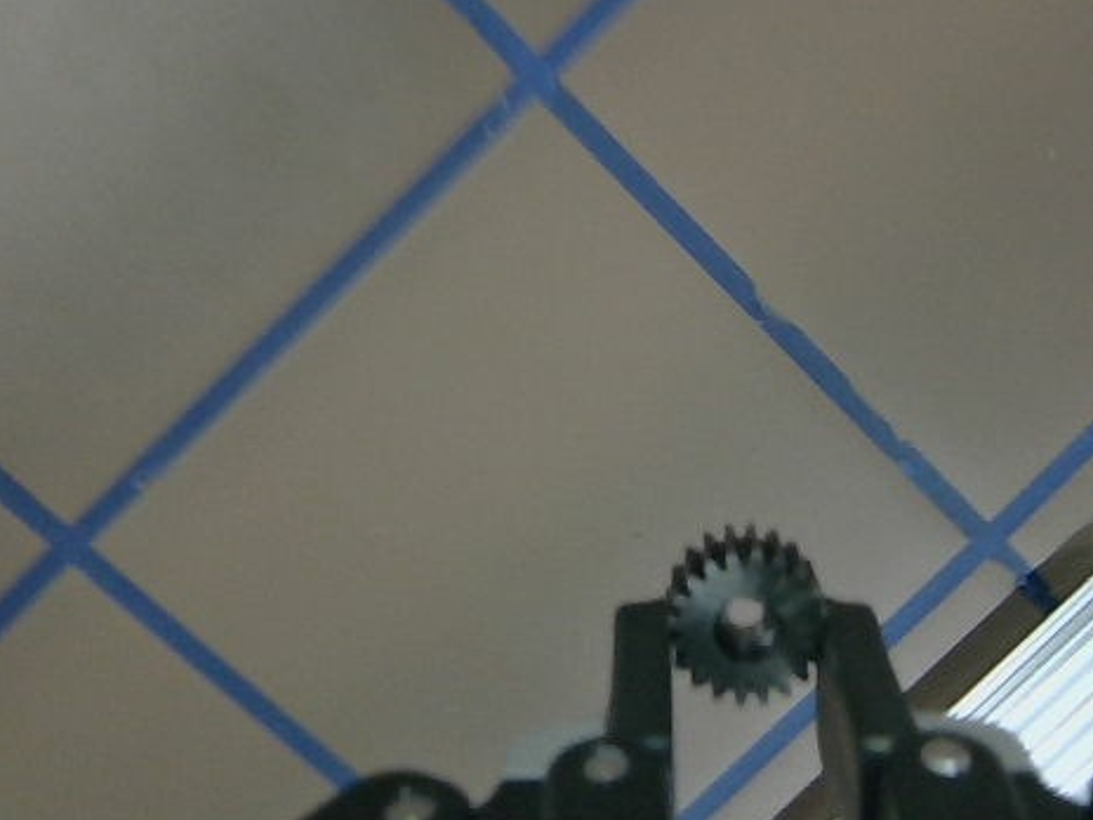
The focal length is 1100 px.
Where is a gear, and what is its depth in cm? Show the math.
Location: (743, 597)
Endpoints: (746, 528), (746, 693)
Span in pixels = 693 − 528 = 165 px
Physical span ≈ 2.3 cm
Depth = focal length × physical span / span in pixels = 1100 × 2.3 / 165 = 15.3 cm
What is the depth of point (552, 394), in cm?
40.0
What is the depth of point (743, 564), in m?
0.155
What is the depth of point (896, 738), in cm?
11.9
